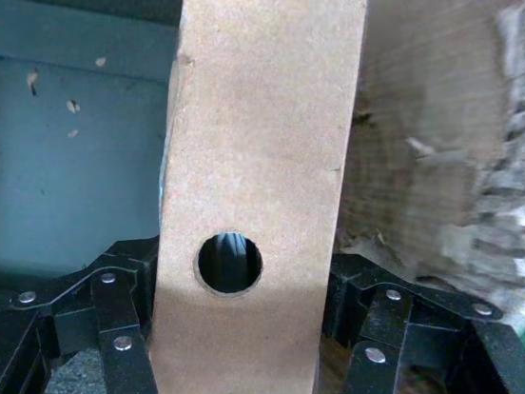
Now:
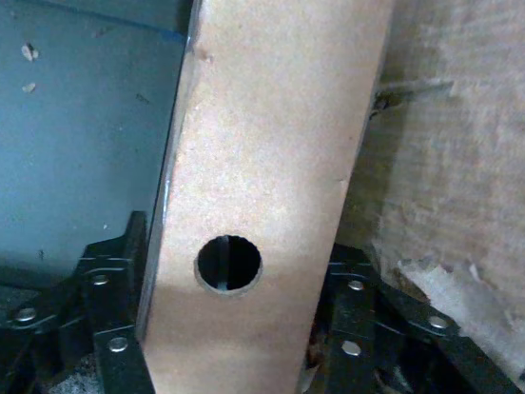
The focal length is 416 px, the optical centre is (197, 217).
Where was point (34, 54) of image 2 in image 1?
[77, 108]
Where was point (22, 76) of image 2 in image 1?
[67, 125]
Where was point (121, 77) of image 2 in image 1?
[145, 122]
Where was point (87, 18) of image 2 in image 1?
[117, 78]
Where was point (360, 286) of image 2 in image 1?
on the gripper
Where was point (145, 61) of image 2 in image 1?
[164, 108]
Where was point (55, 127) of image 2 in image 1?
[94, 163]
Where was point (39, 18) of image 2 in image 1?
[80, 80]
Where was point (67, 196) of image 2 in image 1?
[103, 219]
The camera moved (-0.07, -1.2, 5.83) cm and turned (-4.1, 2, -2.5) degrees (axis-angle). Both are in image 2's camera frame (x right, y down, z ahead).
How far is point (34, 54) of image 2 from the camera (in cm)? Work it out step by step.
Match in image 1: (77, 108)
Lens distortion: small
With the camera's turn undone = (77, 108) rotated by (4.1, -2, 2.5) degrees = (64, 68)
Disparity in x = 64 - 34 = 30 px
Pixels from centre = 64 - 197 = -133 px
Depth = (focal length · move right - pixels from centre · move ahead) / disparity = (416 · (-0.07) - (-133) · 5.83) / 30 = (-29.12 - (-775.39)) / 30 = 746.27 / 30 = 24.9 cm
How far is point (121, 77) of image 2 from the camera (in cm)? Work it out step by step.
Match in image 1: (145, 122)
Lens distortion: small
With the camera's turn undone = (145, 122) rotated by (4.1, -2, 2.5) degrees = (134, 87)
Disparity in x = 134 - 121 = 13 px
Pixels from centre = 134 - 197 = -63 px
Depth = (focal length · move right - pixels from centre · move ahead) / disparity = (416 · (-0.07) - (-63) · 5.83) / 13 = (-29.12 - (-367.29)) / 13 = 338.17 / 13 = 26.0 cm
